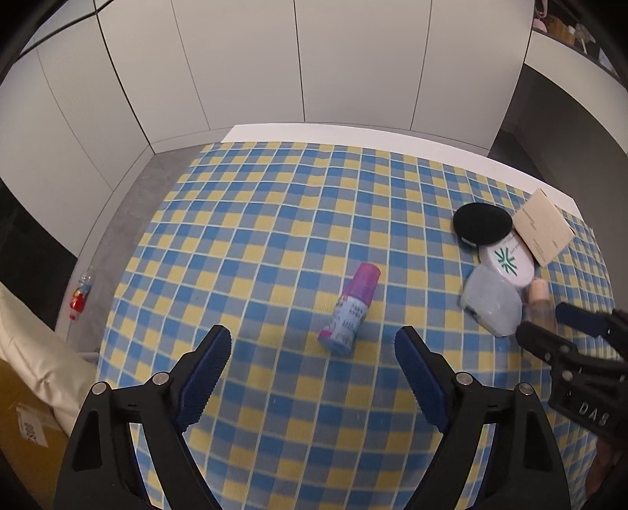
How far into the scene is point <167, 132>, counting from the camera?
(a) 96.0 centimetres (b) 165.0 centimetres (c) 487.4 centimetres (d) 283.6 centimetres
a
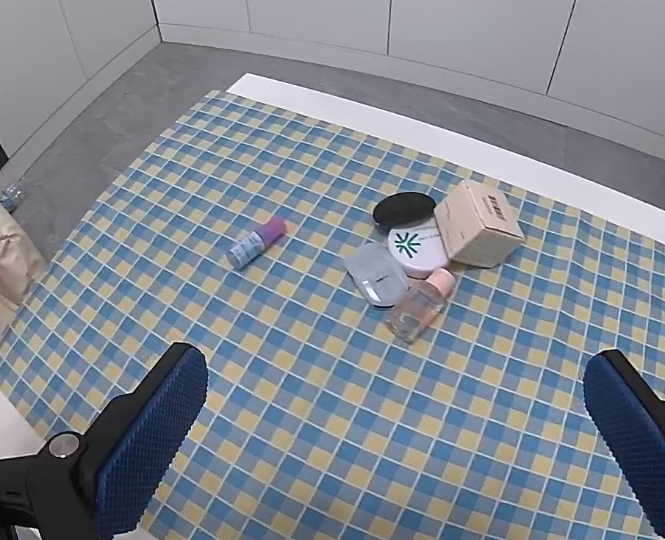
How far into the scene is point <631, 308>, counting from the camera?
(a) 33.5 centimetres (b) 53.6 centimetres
a
